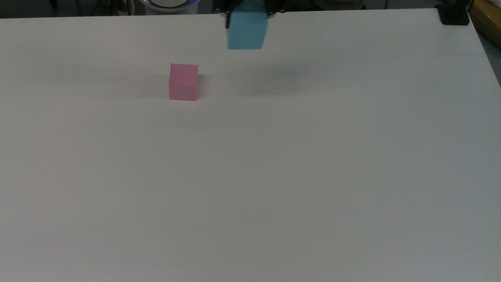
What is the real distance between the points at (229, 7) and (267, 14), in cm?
7.0
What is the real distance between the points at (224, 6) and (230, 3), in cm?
1.6
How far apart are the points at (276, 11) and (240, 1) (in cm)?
7.5
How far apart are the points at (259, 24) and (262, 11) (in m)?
0.026
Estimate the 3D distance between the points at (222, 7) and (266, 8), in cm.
7.5
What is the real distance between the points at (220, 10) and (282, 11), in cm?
10.4
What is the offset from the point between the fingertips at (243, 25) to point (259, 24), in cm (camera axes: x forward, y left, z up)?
0.0, -2.9, 0.2
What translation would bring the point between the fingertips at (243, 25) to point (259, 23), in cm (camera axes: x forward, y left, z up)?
0.0, -2.9, 0.4
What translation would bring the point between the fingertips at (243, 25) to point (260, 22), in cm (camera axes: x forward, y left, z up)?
-0.6, -2.9, 0.4
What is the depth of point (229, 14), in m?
0.707
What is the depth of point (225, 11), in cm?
69.7
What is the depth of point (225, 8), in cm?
69.3
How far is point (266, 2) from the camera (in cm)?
67.5
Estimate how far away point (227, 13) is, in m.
0.698
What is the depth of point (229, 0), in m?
0.684
